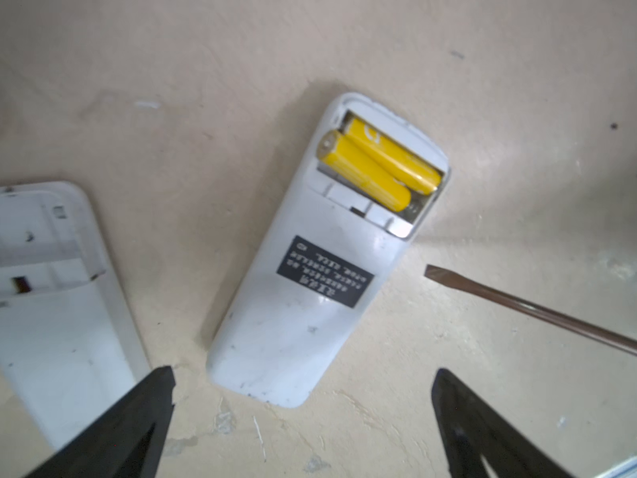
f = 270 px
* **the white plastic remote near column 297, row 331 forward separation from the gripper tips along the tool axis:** 2.7 cm.
